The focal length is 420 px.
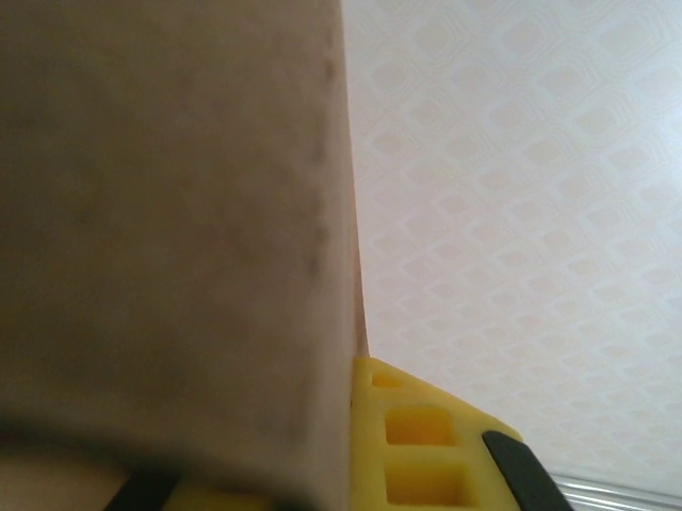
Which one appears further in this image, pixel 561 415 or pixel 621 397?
pixel 561 415

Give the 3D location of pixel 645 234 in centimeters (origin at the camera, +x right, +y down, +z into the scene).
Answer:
(29.9, -1.9, 40.4)

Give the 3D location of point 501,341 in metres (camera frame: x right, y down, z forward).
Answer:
(0.214, 0.116, 0.551)

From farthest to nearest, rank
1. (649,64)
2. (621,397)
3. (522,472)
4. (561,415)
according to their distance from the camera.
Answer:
(561,415) → (621,397) → (649,64) → (522,472)

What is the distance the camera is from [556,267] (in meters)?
0.455

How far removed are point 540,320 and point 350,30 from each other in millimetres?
395

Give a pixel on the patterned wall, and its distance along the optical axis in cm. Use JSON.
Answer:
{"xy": [533, 213], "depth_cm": 42.1}

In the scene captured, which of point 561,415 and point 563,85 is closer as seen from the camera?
point 563,85

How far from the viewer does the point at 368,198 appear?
46.1 centimetres

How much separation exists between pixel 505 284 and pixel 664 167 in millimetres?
192

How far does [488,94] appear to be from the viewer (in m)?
0.360

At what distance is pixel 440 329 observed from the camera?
56.6 cm

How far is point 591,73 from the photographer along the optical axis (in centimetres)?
33.1

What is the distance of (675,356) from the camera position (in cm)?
49.2

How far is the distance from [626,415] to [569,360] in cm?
14.4

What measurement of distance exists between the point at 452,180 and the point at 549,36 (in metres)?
0.146

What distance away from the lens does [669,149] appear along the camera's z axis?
351 mm

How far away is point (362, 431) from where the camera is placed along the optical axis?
0.064 m
